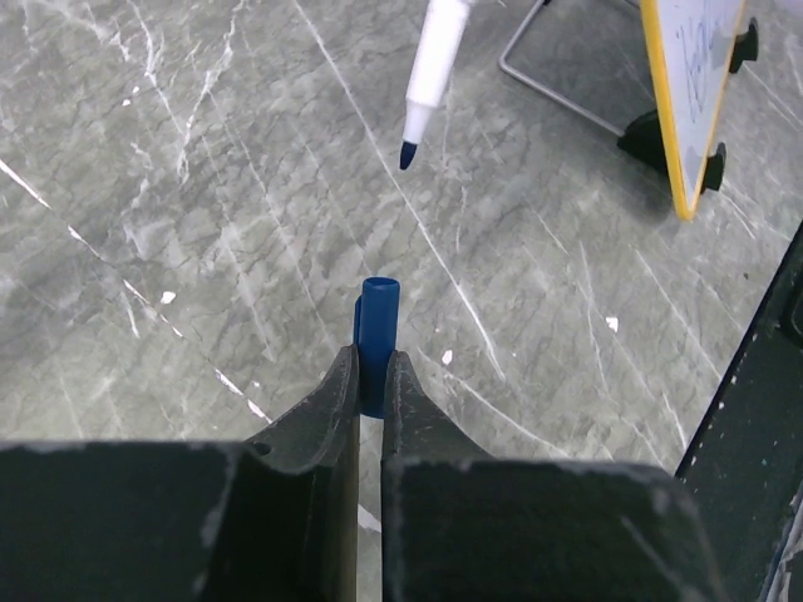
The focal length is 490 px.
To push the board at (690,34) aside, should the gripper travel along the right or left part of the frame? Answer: Right.
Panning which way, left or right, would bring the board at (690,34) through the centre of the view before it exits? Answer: Right.
